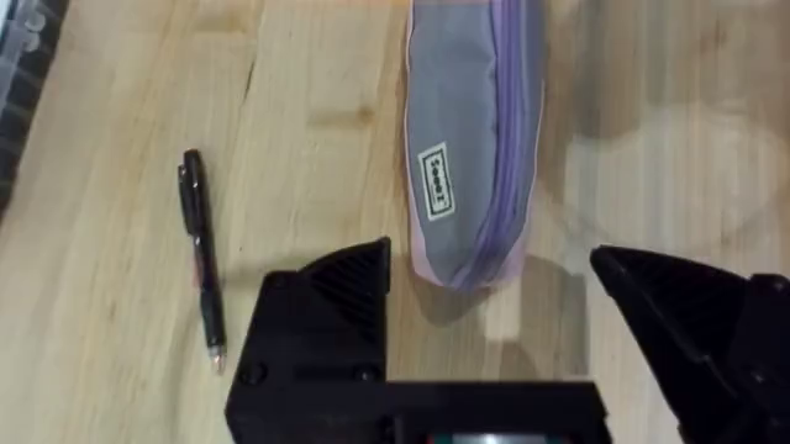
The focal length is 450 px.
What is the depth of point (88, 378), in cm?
27.7
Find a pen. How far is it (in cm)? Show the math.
Location: (204, 260)
Opposite edges: (188, 151), (216, 366)
Size in pixels = √((216 − 188)² + (366 − 151)²) = 217 px
Physical size ≈ 14.0 cm
Distance from the camera = focal length × physical size / size in pixels = 450 × 14.0 / 217 = 29.0 cm
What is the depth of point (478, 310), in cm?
29.4
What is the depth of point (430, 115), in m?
0.255
